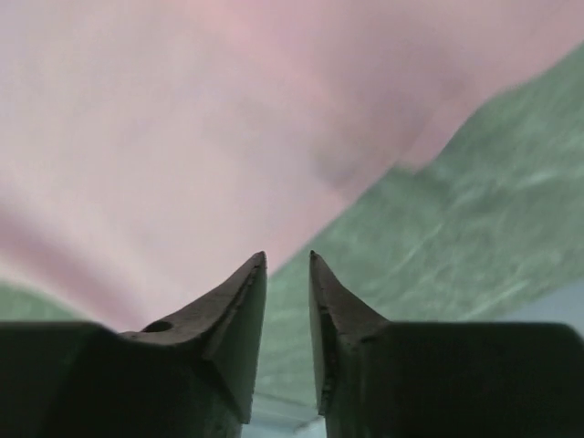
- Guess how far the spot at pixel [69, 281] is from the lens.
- I'd estimate 25.1 cm.
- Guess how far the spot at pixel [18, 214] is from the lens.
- I'd estimate 20.5 cm.
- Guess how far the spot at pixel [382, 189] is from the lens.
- I'd estimate 22.2 cm.
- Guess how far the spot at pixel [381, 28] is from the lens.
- I'd estimate 15.6 cm.
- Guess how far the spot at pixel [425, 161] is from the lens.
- I'd estimate 20.9 cm.
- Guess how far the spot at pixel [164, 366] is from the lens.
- I'd estimate 4.7 cm.
